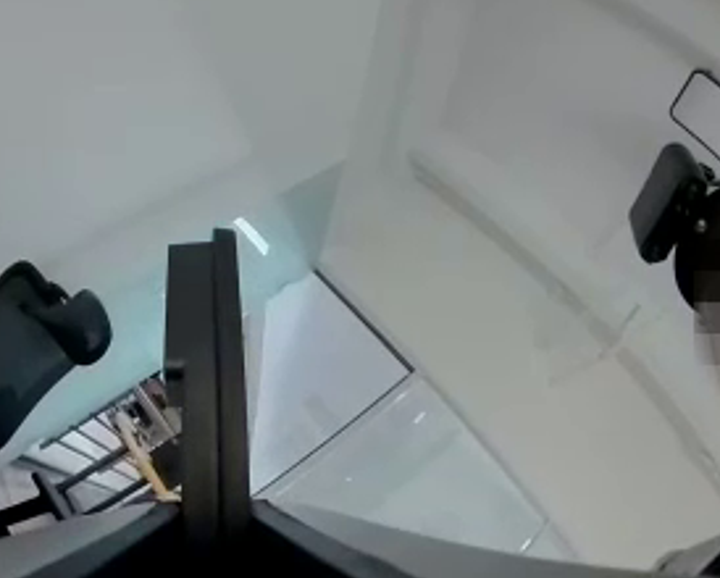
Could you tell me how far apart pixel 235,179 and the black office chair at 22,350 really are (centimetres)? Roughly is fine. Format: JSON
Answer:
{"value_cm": 101}
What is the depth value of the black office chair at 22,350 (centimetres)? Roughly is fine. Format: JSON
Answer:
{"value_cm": 76}
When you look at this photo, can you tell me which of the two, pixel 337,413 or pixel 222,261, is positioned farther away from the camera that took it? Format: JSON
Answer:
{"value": "pixel 337,413"}
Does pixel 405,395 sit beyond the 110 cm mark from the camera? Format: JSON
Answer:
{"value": true}
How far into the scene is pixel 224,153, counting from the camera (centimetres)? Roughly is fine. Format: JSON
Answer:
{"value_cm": 134}
